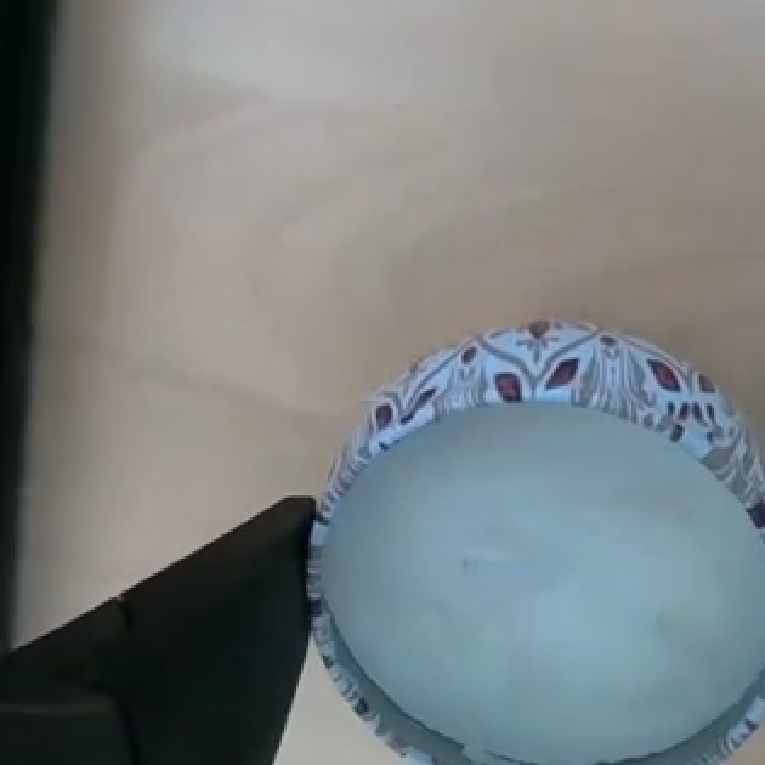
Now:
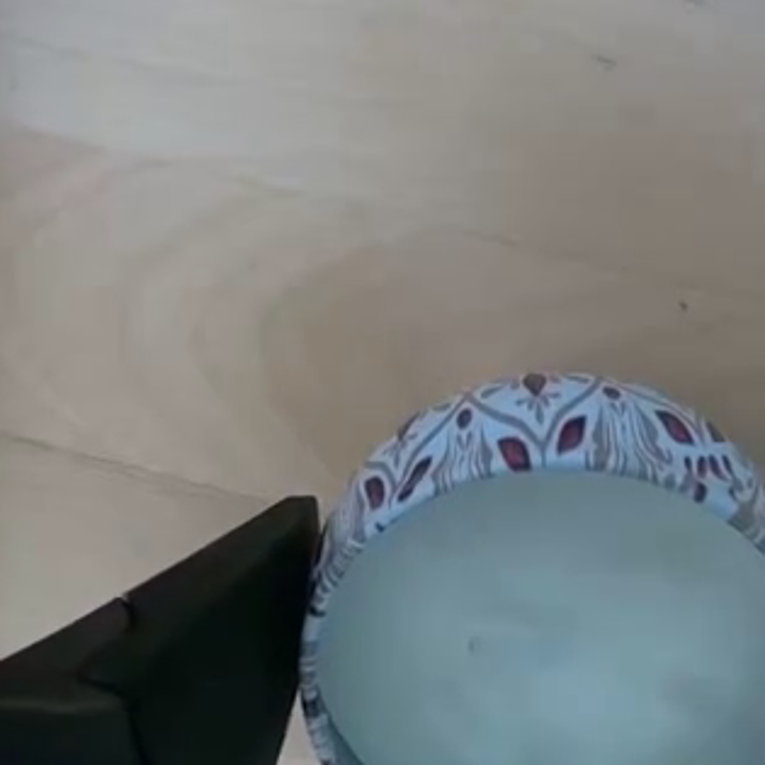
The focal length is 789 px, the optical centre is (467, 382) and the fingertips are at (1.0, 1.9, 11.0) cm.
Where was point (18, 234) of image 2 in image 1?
[171, 173]
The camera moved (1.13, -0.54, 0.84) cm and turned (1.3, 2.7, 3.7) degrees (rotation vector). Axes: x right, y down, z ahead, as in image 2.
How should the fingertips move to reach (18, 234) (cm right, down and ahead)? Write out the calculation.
Match in image 1: (171, 173)
Lens distortion: small
With the camera's turn undone = (171, 173) rotated by (-1.3, -2.7, -3.7) degrees = (117, 209)
Parallax in x = 117 - 18 = 99 px
Pixels from centre = 117 - 467 = -350 px
Depth = (focal length * move right - pixels from centre * move ahead) / parallax = (789 * 1.13 - (-350) * 0.84) / 99 = (891.57 - (-294)) / 99 = 1185.57 / 99 = 12.0 cm
Right of the camera = (x - centre x) * depth / focal length = (18 - 467) * 12.0 / 789 = -6.8 cm
Down from the camera = (y - centre y) * depth / focal length = (234 - 382) * 12.0 / 789 = -2.3 cm
From the fingertips = (right, down, depth) - fingertips = (-6.8, -2.3, 12.0) - (1.0, 1.9, 11.0) = (-7.8, -4.2, 1.0) cm
Between the fingers? no
